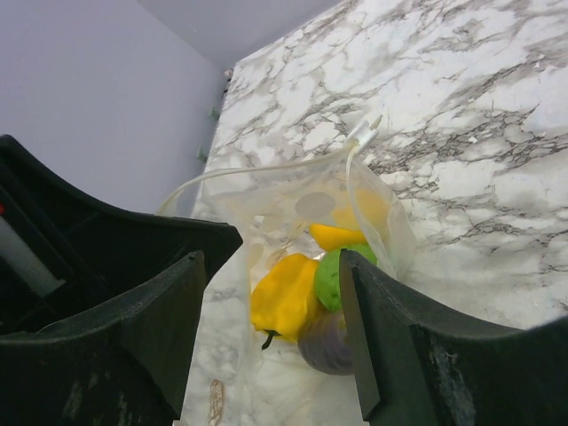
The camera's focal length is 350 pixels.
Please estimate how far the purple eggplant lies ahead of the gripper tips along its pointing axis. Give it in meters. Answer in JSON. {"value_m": 0.025}
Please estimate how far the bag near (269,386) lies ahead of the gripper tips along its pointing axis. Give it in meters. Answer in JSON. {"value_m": 0.023}
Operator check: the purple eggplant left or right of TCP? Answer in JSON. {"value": "right"}
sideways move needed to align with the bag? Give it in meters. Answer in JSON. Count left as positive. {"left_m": 0.014}
